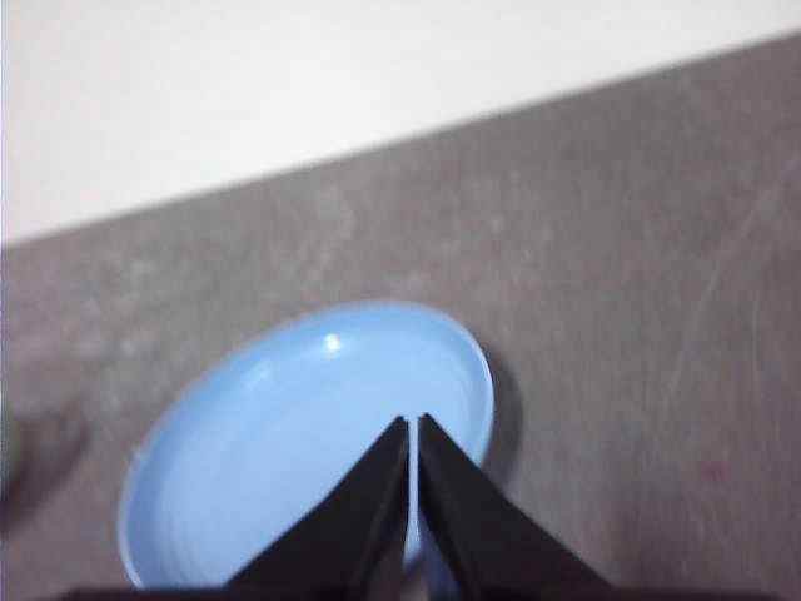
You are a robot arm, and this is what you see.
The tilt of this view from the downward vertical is 58 deg.
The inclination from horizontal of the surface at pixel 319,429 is 1 deg.
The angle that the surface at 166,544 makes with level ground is 50 deg.
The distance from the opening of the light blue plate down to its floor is 1.0 inches.
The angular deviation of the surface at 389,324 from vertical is 34 deg.
